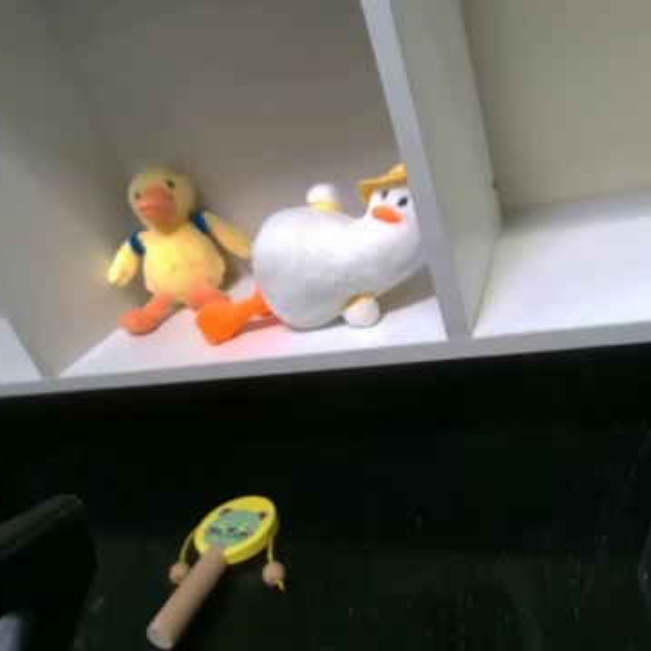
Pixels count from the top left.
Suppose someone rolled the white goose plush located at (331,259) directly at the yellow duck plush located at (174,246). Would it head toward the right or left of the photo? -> left
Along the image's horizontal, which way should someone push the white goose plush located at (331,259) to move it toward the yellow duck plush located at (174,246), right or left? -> left
